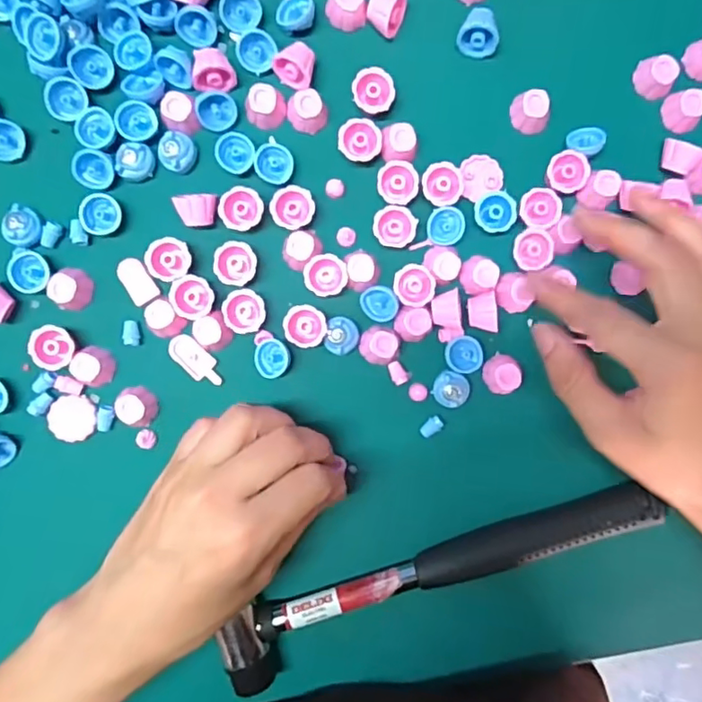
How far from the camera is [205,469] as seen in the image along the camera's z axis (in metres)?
0.246

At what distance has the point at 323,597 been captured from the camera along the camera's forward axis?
0.296 meters

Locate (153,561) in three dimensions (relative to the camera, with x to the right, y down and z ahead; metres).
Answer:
(-0.080, 0.086, 0.241)

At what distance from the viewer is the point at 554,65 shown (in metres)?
0.309

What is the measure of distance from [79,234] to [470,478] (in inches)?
9.19

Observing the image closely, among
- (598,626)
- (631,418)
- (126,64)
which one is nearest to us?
(631,418)

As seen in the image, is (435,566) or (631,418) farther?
(435,566)

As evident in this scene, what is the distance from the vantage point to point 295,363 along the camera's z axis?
306 millimetres

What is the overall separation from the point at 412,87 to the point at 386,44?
0.025 metres

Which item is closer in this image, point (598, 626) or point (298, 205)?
point (298, 205)

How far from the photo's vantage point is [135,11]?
11.30 inches

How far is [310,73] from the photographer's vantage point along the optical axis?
28.7 centimetres

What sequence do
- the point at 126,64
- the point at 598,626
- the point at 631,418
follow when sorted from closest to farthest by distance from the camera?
the point at 631,418 → the point at 126,64 → the point at 598,626

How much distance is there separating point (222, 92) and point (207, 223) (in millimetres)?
64

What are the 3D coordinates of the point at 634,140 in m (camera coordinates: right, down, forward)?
(0.150, -0.111, 0.307)

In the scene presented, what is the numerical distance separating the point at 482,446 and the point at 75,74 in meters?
0.272

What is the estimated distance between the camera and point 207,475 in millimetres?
243

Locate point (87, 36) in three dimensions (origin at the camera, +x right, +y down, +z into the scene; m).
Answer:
(-0.127, -0.152, 0.291)

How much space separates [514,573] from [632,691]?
1004 mm

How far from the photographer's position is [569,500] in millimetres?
305

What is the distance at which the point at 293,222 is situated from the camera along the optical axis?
0.292 m

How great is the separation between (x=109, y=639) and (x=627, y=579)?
0.265 meters
